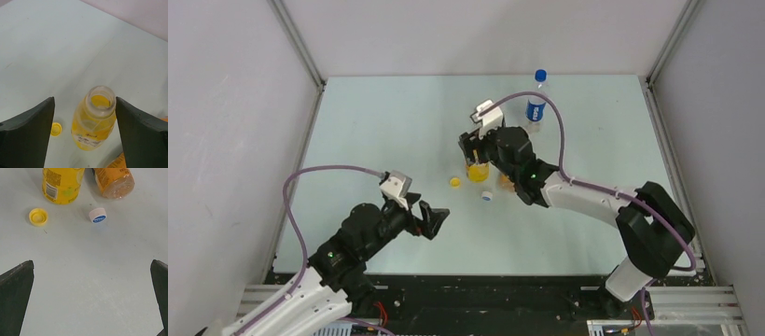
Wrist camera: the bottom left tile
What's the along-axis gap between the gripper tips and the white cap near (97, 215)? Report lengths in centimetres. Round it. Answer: approx. 17 centimetres
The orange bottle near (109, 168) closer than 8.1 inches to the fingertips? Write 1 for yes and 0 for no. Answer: 0
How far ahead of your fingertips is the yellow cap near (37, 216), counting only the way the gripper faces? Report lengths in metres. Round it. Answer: approx. 0.17 metres
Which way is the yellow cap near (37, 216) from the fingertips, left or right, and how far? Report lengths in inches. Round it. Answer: 4 inches left
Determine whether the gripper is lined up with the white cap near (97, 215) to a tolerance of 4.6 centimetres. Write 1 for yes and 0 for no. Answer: 0
